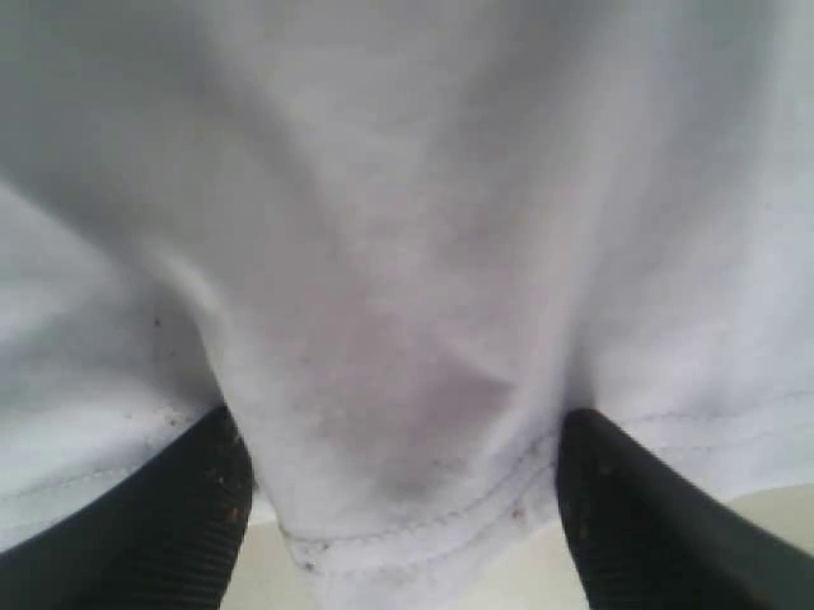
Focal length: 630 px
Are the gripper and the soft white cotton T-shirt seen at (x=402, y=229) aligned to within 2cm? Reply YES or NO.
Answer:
NO
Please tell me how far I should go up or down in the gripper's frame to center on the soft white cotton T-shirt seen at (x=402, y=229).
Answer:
up by 4.0cm
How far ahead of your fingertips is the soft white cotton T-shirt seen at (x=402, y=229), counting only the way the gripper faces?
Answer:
1.3cm
